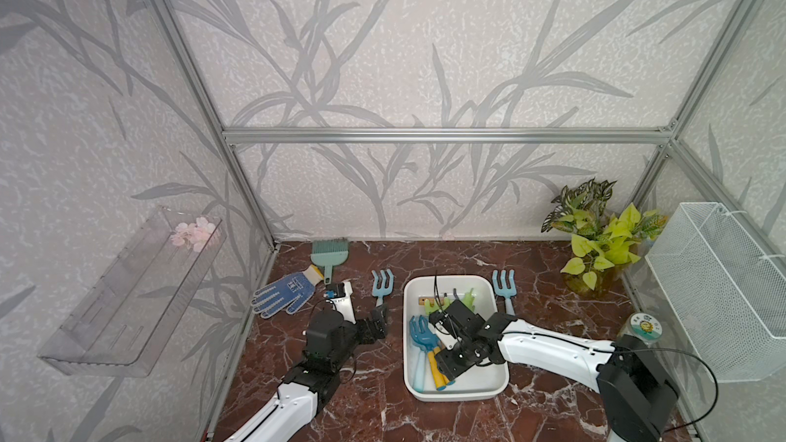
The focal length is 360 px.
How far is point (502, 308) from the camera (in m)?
1.054
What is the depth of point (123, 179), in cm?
67.8
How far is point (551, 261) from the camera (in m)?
1.178
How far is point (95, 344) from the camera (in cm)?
62.1
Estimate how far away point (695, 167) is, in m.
0.874
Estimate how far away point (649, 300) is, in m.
1.107
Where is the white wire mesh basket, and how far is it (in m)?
(732, 331), 0.945 m
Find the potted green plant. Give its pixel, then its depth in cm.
(602, 242), 91.1 cm
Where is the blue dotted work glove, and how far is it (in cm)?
(296, 288), 109.9 cm
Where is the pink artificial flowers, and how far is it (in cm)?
(194, 235), 78.3 cm
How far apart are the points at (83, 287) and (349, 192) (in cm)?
67.6
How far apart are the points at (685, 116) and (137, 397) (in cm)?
139.0
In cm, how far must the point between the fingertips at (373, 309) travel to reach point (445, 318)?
21.0
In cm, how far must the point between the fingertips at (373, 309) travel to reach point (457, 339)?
23.2
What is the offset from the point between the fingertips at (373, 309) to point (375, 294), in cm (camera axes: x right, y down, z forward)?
-2.9, -2.0, 23.2
